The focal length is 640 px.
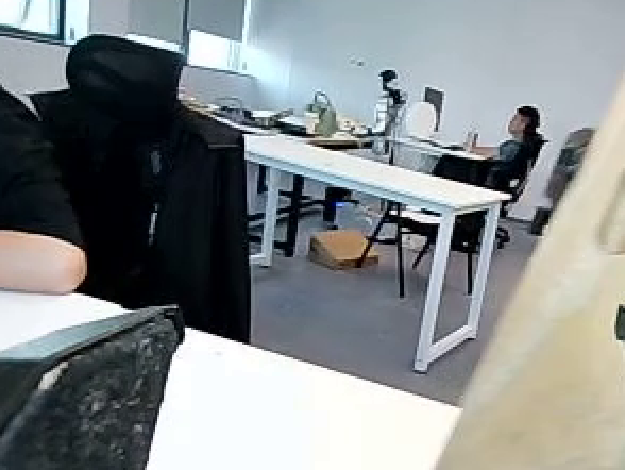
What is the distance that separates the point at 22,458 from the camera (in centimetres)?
6.4

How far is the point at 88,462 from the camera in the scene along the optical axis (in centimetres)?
7.5

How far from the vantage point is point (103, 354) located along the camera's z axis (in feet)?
0.26

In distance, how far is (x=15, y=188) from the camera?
0.95 metres

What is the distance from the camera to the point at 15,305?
0.88 meters

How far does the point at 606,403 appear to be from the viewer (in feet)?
0.35

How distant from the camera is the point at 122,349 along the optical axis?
0.279ft

